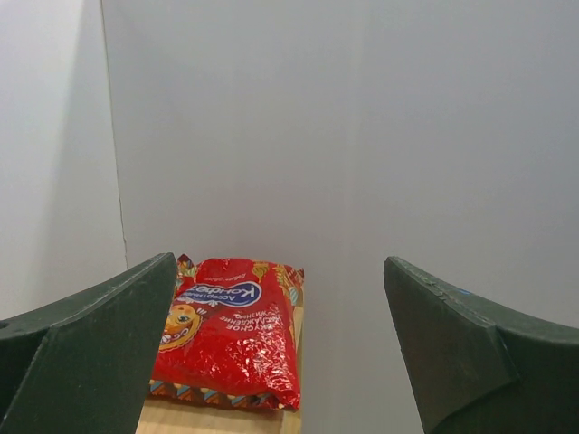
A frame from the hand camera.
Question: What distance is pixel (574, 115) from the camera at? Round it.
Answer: 20 inches

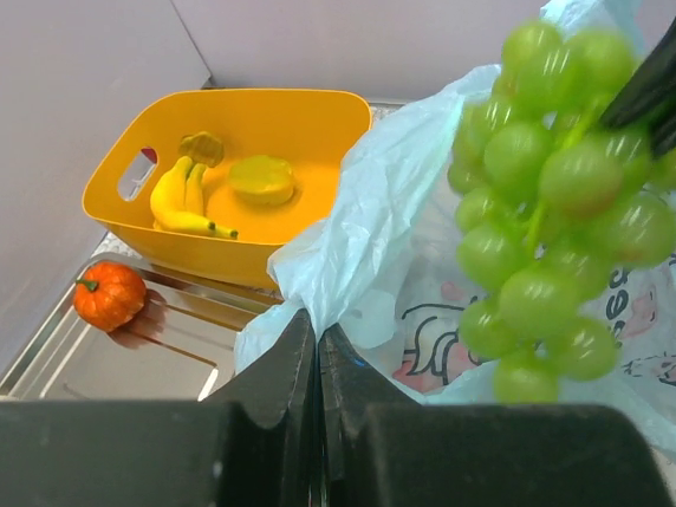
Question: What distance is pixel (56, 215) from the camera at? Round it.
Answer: 24 inches

